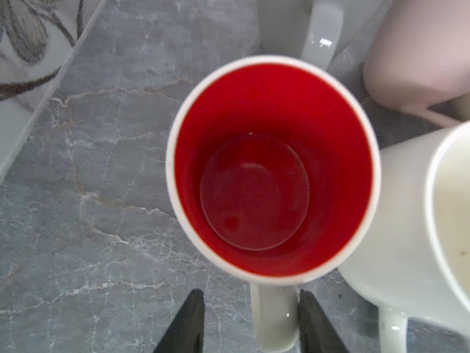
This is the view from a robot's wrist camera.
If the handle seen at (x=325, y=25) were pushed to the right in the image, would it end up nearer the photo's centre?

No

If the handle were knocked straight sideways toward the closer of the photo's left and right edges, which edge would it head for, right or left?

Right

